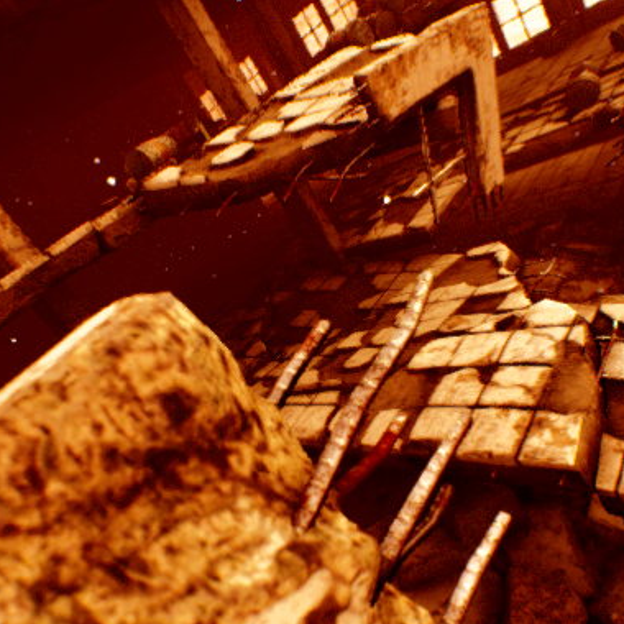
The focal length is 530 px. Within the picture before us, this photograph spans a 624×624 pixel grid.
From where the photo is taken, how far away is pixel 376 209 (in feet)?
39.9

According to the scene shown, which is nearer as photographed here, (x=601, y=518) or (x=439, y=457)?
(x=439, y=457)

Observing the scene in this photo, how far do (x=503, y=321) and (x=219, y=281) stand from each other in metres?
10.0

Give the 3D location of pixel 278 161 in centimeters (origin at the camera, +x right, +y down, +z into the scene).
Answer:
(-34, -145, 520)

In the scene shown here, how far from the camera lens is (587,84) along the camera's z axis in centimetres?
968

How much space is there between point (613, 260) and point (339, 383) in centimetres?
638

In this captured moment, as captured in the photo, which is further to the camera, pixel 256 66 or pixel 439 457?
pixel 256 66

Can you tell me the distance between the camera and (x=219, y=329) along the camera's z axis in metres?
10.9

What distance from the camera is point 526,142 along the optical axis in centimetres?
1038

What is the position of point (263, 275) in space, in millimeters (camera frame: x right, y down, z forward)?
(-1199, -858, 12796)

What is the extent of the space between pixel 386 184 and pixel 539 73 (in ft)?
16.1

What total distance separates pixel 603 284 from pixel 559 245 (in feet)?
4.12

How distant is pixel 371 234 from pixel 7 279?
7.05m

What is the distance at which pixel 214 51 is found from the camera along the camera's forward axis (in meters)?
9.30

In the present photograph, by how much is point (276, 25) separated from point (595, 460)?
45.3ft

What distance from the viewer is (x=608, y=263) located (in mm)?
9710

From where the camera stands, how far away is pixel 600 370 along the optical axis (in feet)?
14.9

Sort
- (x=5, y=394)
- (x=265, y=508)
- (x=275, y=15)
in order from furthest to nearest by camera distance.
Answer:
(x=275, y=15)
(x=265, y=508)
(x=5, y=394)

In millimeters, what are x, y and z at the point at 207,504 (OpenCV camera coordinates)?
(-94, 174, 458)

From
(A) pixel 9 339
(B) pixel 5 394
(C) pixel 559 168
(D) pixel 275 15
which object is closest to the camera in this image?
(B) pixel 5 394

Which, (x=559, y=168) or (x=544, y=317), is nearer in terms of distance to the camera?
(x=544, y=317)

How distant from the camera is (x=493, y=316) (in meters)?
6.12

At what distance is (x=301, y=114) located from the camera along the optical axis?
237 inches
